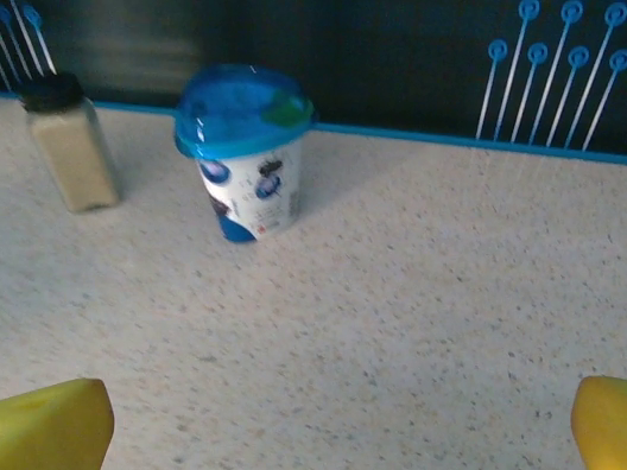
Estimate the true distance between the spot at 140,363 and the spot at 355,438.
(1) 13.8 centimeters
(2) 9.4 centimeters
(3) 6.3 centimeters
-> (1)
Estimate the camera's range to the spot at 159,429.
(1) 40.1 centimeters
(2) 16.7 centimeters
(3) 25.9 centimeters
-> (3)
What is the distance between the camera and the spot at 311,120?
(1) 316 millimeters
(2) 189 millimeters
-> (1)
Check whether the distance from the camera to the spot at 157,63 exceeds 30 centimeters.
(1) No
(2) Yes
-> (2)
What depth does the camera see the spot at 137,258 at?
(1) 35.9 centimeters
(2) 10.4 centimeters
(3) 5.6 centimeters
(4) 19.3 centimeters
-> (1)
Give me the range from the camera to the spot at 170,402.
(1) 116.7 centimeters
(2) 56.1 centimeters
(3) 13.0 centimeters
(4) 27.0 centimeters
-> (4)
